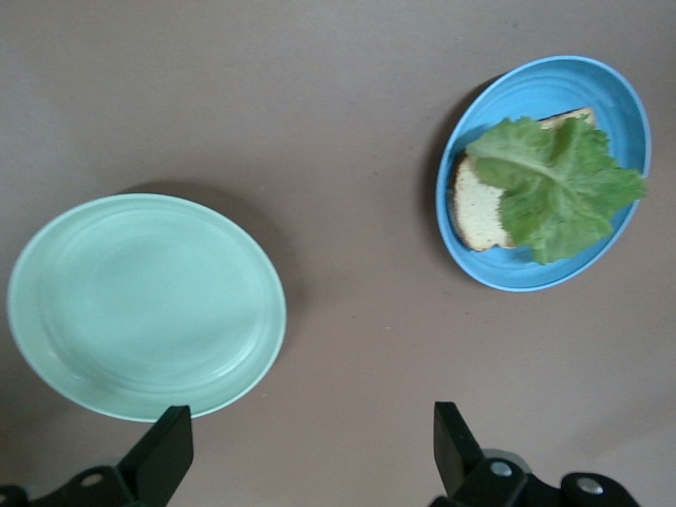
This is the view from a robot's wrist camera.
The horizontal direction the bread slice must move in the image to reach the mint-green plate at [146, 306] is left.
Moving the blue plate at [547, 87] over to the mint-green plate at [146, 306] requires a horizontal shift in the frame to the left.
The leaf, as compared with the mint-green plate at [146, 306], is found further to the right in the image.
